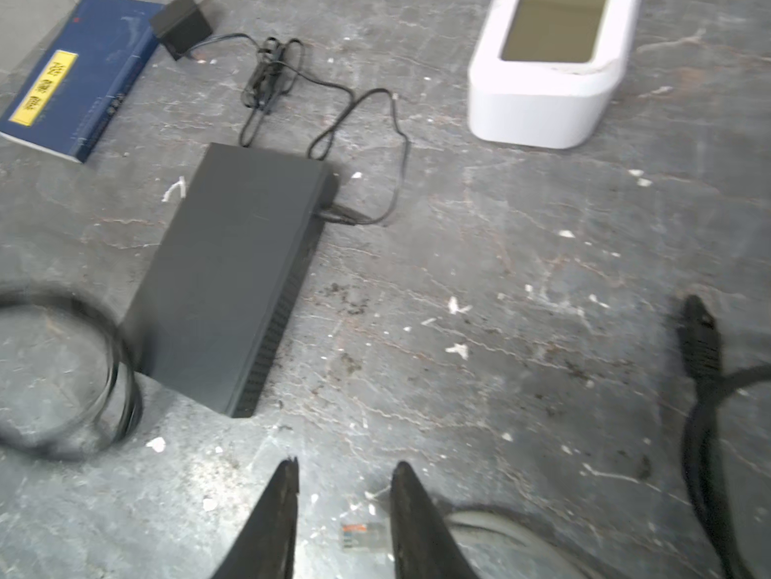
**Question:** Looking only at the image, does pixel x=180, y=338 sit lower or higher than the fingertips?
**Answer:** In the image, pixel x=180, y=338 appears higher than the fingertips.

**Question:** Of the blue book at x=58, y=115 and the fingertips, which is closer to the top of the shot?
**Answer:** The blue book at x=58, y=115 is closer to the top edge than the fingertips.

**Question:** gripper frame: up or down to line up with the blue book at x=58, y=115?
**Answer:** The gripper should go up.

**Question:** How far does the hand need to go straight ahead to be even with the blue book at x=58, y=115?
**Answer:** 31.9 centimetres ahead.

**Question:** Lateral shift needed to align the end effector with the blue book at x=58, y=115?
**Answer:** Probably 28.7 centimetres to the left.

